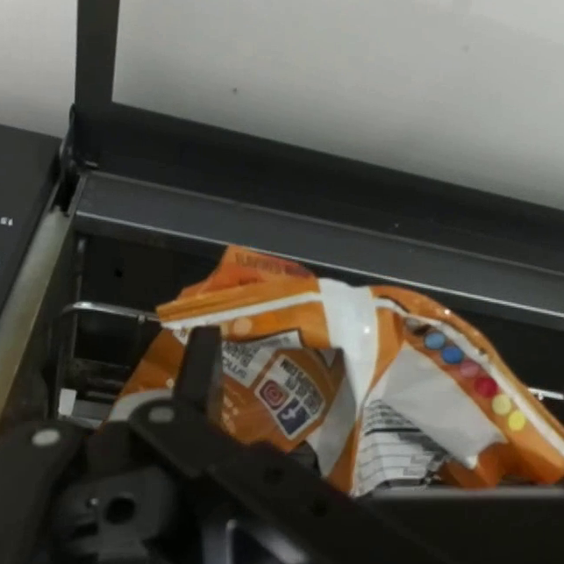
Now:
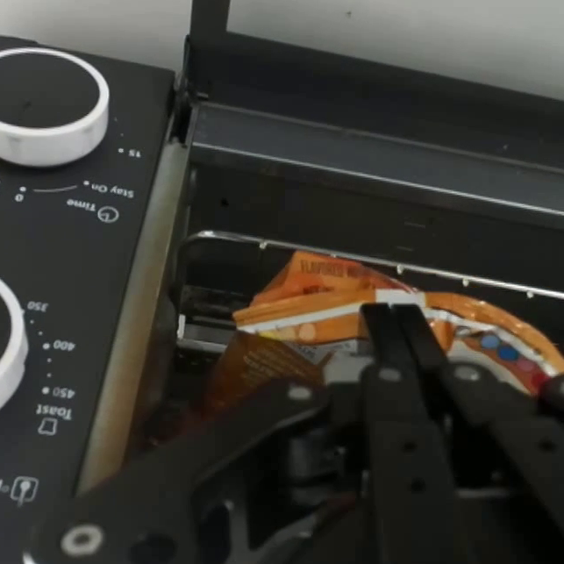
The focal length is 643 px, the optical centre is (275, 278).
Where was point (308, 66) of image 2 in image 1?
[197, 139]
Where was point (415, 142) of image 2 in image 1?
[308, 218]
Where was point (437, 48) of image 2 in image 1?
[324, 127]
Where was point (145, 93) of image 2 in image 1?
[25, 159]
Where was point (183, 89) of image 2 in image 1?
[68, 157]
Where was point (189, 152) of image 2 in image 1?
[72, 221]
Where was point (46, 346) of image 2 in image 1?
out of view
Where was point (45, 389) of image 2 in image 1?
out of view
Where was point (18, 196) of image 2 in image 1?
out of view
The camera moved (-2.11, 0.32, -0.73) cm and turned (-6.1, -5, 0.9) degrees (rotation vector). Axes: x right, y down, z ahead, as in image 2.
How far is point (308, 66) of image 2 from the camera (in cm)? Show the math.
Same point in image 1: (197, 139)
Lens distortion: small
Corrected for the turn = (197, 139) rotated by (6.1, 5, -0.9) degrees = (249, 67)
Parallax in x = 249 - 308 = -59 px
Pixels from centre = 249 - 275 = -26 px
Depth = (focal length · move right - pixels from centre · move ahead) / parallax = (643 · (-2.11) - (-26) · (-0.73)) / (-59) = (-1356.73 - 18.98) / (-59) = -1375.71 / (-59) = 23.3 cm
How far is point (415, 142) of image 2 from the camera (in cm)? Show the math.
Same point in image 1: (308, 218)
Lens distortion: small
Corrected for the turn = (308, 218) rotated by (6.1, 5, -0.9) degrees = (364, 146)
Parallax in x = 364 - 415 = -51 px
Pixels from centre = 364 - 275 = 89 px
Depth = (focal length · move right - pixels from centre · move ahead) / parallax = (643 · (-2.11) - 89 · (-0.73)) / (-51) = (-1356.73 - (-64.97)) / (-51) = -1291.76 / (-51) = 25.3 cm
